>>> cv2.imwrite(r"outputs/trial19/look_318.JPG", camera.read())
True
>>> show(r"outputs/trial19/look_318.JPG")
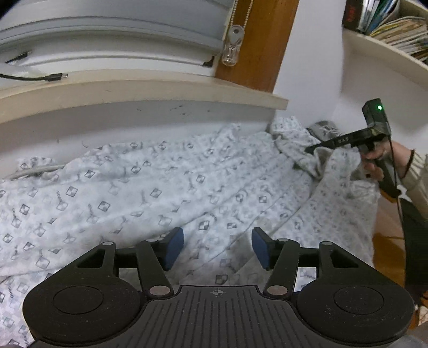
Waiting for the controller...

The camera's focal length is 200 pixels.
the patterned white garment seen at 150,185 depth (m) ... 0.20
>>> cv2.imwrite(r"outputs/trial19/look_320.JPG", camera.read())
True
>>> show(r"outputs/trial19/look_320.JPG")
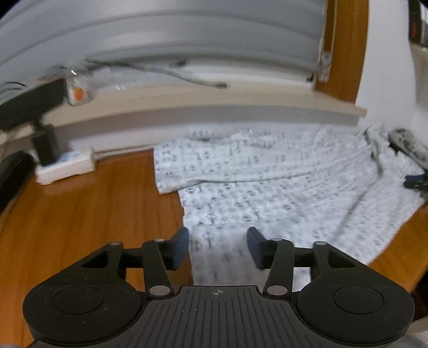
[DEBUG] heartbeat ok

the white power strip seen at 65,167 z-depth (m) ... 0.27
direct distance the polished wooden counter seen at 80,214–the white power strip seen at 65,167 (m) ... 0.11
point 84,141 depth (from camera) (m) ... 0.33
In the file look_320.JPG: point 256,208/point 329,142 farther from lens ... point 329,142
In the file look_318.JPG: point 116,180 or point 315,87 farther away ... point 315,87
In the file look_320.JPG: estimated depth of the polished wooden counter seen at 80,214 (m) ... 0.23
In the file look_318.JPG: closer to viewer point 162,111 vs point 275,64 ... point 162,111
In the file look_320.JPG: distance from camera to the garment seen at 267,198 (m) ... 0.27
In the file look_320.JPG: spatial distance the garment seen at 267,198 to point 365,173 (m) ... 0.28
